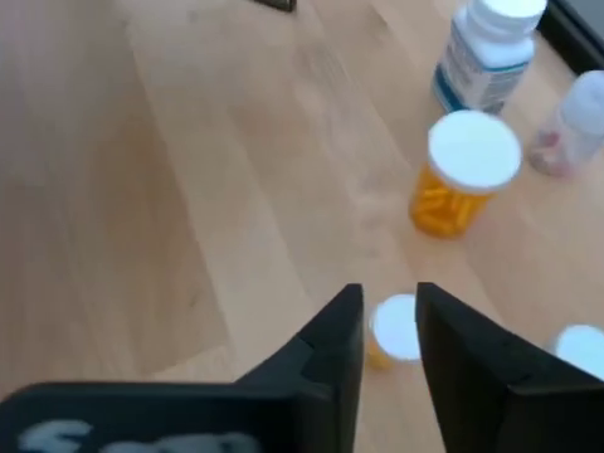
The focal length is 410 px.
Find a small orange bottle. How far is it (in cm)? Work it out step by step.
Pixel: (393, 332)
Edges: (389, 299), (394, 364)
Size in pixels = sqrt((394 - 389)^2 + (364 - 299)^2) = 65 px
True size ≈ 2.5 cm
Distance = focal length * true size / size in pixels = 410 * 2.5 / 65 = 15.8 cm
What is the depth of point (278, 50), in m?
0.300
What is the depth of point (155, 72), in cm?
28.4
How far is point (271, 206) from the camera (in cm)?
24.6
